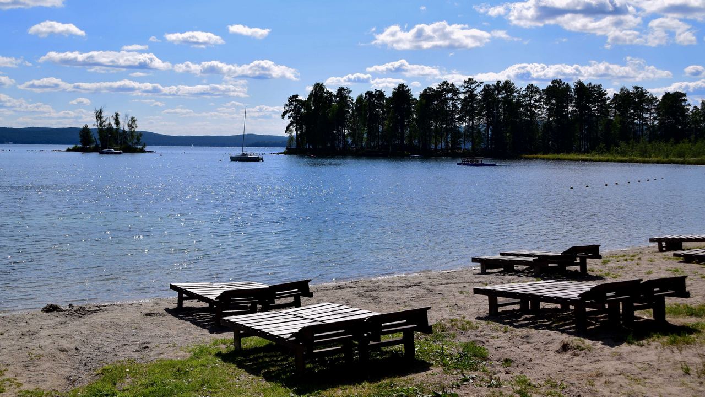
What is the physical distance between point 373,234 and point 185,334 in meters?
20.4

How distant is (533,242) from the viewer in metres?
29.2

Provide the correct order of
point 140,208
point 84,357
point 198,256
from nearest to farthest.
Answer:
point 84,357, point 198,256, point 140,208

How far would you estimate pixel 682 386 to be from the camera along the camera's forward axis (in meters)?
8.11

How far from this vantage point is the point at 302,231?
33.7 meters

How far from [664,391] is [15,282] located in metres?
19.5

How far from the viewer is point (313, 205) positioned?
49250mm

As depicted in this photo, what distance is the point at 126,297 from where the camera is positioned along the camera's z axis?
722 inches

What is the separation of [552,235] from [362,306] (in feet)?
63.5

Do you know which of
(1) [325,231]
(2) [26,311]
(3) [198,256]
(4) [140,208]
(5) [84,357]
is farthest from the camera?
(4) [140,208]

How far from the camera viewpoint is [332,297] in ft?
54.6

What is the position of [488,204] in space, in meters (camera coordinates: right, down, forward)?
(10.99, 0.51, 48.75)

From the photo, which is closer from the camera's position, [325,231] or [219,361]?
[219,361]

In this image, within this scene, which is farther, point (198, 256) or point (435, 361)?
point (198, 256)

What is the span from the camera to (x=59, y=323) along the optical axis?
13.9m

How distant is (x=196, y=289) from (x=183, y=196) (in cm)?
4548

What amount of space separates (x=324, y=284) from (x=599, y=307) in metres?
10.3

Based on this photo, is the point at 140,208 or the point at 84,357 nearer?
the point at 84,357

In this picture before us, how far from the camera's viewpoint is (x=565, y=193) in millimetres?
60219

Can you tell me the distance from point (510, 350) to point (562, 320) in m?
2.43

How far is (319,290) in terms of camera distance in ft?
59.6

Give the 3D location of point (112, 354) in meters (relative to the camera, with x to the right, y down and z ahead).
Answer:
(-4.52, 2.93, 11.34)

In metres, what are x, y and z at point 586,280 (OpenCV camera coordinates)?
(6.79, 2.39, 17.48)
